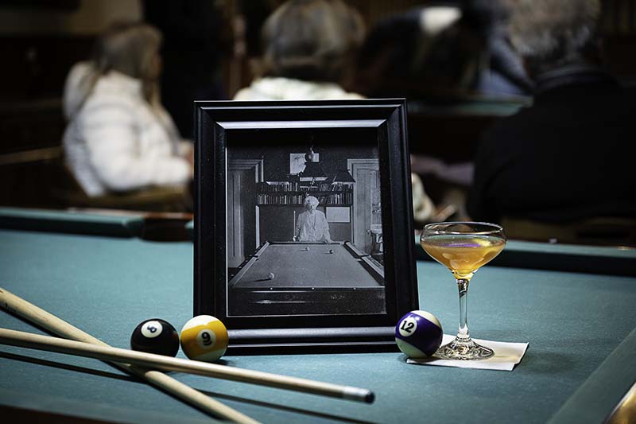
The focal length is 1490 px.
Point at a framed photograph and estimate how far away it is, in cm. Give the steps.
Pixel: (304, 221)
Endpoints: (287, 102), (320, 345)
Apparent size = √((320 − 287)² + (345 − 102)²) = 245 px
Real size ≈ 30.8 cm
Depth = focal length × real size ÷ apparent size = 1490 × 30.8 ÷ 245 = 187.3 cm
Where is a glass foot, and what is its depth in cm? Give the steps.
Pixel: (463, 351)
Endpoints: (436, 352), (494, 351)
Apparent size = √((494 − 436)² + (352 − 351)²) = 58 px
Real size ≈ 7.0 cm
Depth = focal length × real size ÷ apparent size = 1490 × 7.0 ÷ 58 = 179.8 cm
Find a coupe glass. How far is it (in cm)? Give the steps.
Pixel: (463, 266)
Endpoints: (463, 222), (464, 359)
Apparent size = √((464 − 463)² + (359 − 222)²) = 137 px
Real size ≈ 16.7 cm
Depth = focal length × real size ÷ apparent size = 1490 × 16.7 ÷ 137 = 181.6 cm
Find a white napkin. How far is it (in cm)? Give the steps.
Pixel: (492, 363)
Endpoints: (406, 361), (524, 353)
Apparent size = √((524 − 406)² + (361 − 353)²) = 118 px
Real size ≈ 14.1 cm
Depth = focal length × real size ÷ apparent size = 1490 × 14.1 ÷ 118 = 178.0 cm
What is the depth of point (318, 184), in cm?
188.6
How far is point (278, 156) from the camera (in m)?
1.893
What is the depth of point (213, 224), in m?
1.863
